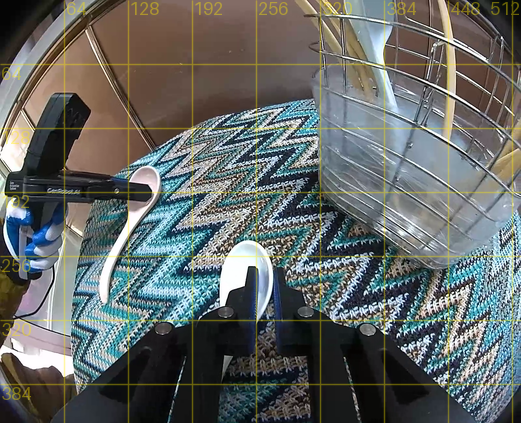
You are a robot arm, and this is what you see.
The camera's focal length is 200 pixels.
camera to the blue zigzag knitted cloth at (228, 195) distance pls 17.5 centimeters.
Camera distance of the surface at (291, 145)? 19.7 centimeters.
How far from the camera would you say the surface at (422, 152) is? 6.2 centimeters.
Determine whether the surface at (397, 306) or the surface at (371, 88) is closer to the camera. The surface at (371, 88).
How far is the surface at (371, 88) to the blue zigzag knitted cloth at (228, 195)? 14.0 centimeters.
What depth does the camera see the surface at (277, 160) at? 18.9 centimeters.
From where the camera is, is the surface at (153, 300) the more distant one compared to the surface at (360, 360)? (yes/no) Yes.
